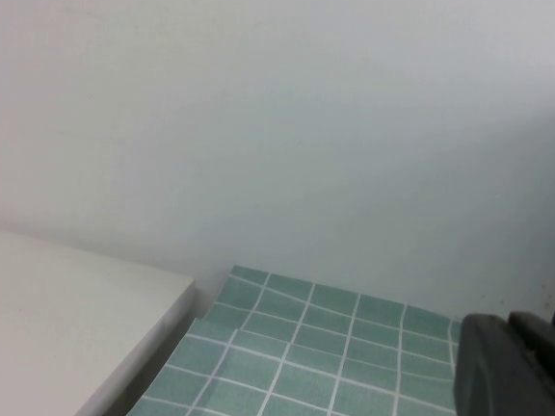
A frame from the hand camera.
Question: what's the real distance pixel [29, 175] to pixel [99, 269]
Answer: ~116 millimeters

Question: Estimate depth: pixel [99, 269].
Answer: ~539 millimeters

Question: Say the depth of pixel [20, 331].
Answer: ~436 millimeters

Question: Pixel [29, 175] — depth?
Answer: ~562 millimeters

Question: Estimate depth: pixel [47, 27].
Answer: ~507 millimeters

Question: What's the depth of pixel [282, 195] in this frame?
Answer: ~515 millimeters

